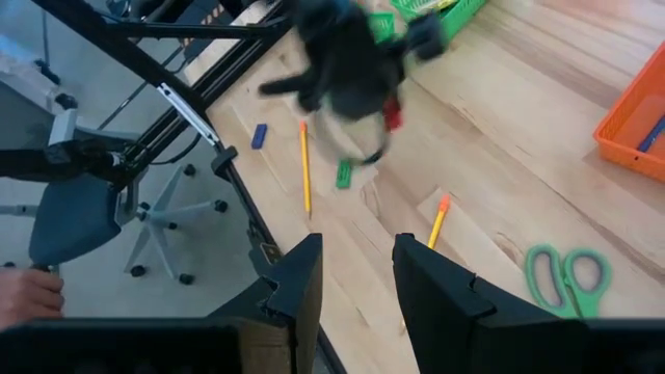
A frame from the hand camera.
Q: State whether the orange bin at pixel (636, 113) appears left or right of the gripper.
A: right
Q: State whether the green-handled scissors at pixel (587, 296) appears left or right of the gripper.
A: right
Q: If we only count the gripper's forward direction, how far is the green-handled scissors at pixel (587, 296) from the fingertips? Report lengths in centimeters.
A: 18.3
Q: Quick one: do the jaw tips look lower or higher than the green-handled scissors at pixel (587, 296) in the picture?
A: Higher
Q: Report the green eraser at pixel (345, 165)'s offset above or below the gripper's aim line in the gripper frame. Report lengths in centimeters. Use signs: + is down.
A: 9.4
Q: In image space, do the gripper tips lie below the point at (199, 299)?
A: No
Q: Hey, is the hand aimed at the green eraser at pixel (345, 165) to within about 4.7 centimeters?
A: No
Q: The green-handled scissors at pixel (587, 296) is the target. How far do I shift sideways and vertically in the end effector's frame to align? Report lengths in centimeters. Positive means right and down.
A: 25.0, 16.4
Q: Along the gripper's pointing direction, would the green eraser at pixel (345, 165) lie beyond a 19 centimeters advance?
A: Yes
